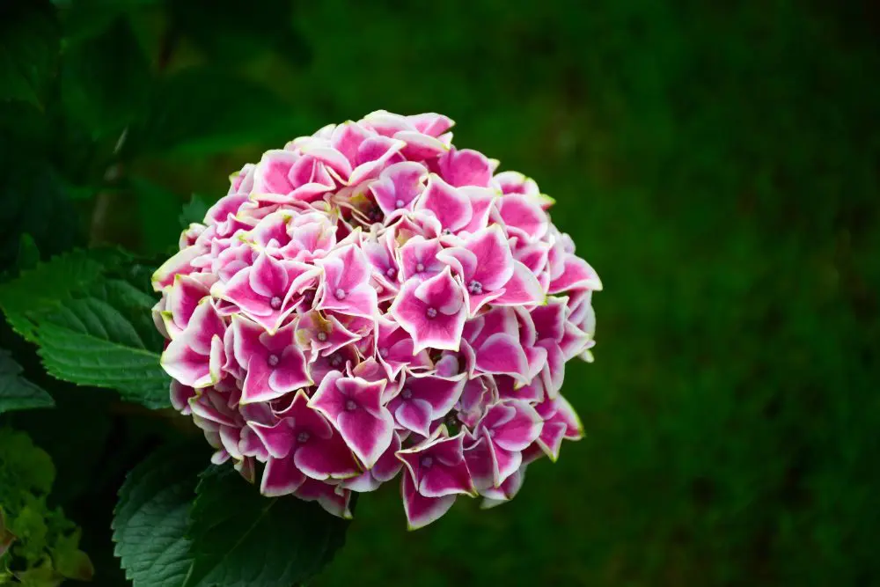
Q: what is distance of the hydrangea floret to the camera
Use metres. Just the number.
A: 0.491
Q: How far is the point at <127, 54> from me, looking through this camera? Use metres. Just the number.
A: 0.704
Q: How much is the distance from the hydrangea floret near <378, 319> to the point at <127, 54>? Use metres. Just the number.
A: 0.290
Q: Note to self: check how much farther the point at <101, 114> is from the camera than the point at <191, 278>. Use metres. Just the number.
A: 0.198
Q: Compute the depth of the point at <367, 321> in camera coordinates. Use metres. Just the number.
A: 0.497
